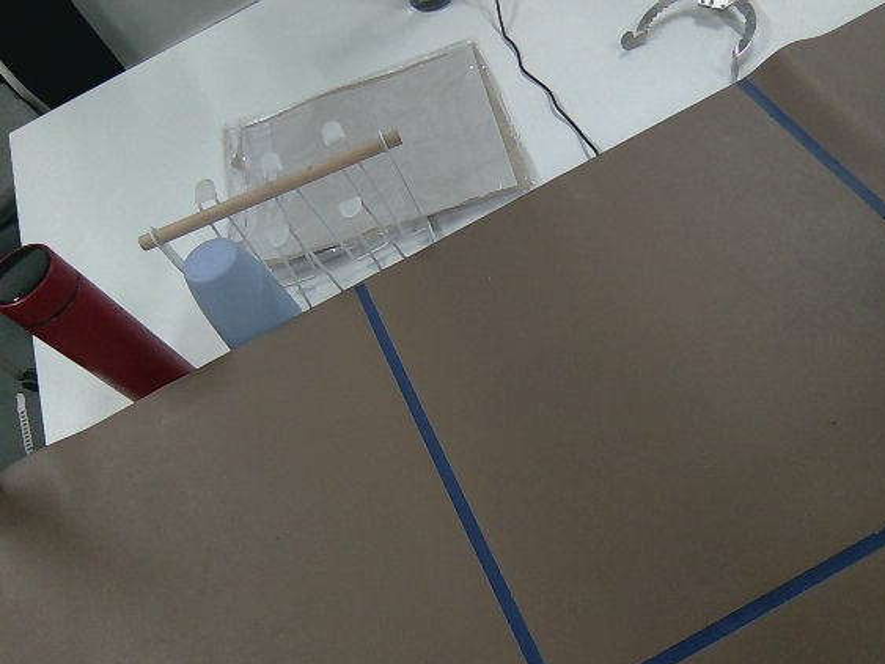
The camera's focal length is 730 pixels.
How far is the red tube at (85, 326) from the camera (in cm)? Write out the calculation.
Physical size: about 6.2 cm
Endpoints: (65, 354), (109, 297)
Size in pixels = sqrt((109 - 65)^2 + (354 - 297)^2) = 72 px
Depth = focal length * physical size / size in pixels = 730 * 6.2 / 72 = 62.9 cm
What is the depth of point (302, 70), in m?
1.003
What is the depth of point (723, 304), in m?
0.572
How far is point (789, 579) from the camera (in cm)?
47.0
